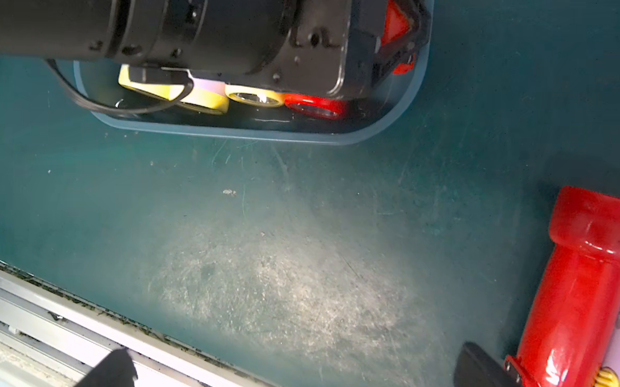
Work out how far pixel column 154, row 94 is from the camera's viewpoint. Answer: about 27.0cm
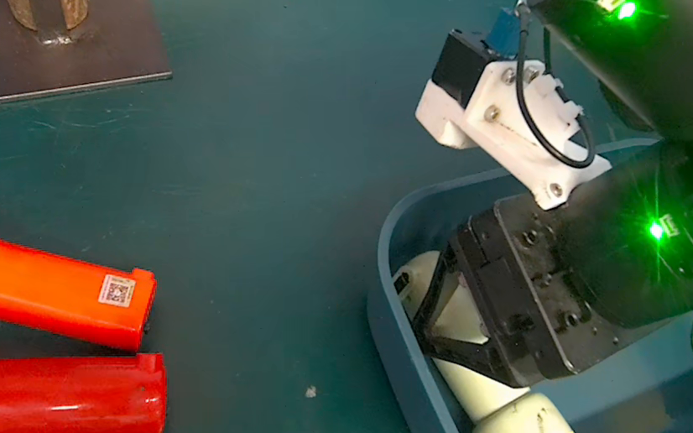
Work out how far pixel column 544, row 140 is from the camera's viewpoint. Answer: about 22.8cm
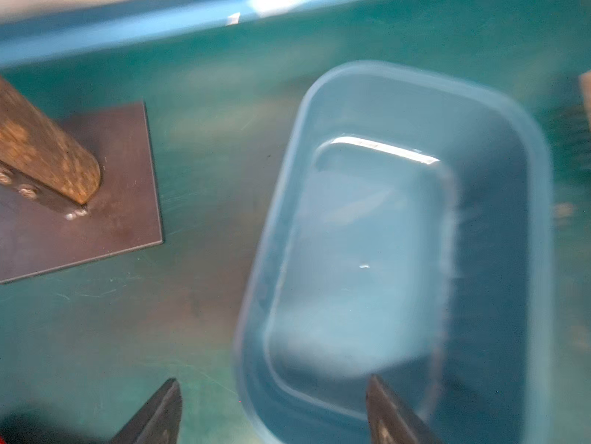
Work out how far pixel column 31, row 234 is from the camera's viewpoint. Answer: about 18.9cm
